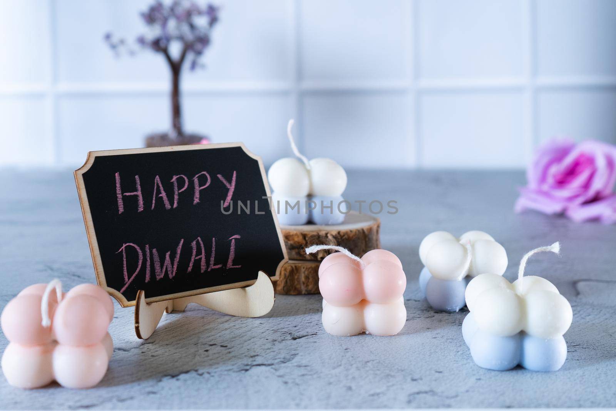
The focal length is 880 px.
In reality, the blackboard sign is 9.8 cm wide.
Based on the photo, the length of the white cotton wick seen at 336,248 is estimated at 2.9 cm.
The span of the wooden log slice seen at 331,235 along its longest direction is 6.8 cm.
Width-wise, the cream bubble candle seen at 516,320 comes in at 4.3 cm.
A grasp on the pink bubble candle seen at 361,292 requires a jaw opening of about 4.9 cm.
